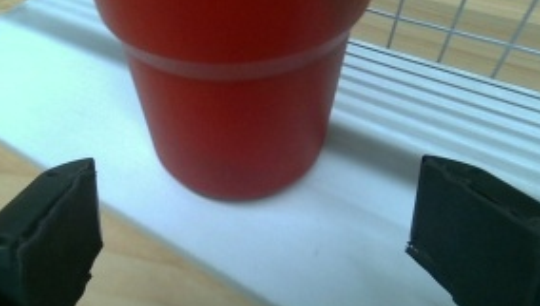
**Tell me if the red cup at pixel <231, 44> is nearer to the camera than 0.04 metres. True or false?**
False

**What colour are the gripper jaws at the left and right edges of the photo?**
The gripper jaws are black.

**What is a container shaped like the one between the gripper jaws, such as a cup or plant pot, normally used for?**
Holding drinks or plants

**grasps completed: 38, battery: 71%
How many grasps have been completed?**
38 grasps

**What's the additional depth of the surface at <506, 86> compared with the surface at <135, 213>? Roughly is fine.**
Approx. 0.06 metres

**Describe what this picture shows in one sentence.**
A red, tapered container stands on a white surface between two dark gripper jaws, with a wire grid and a wood-like surface behind it.

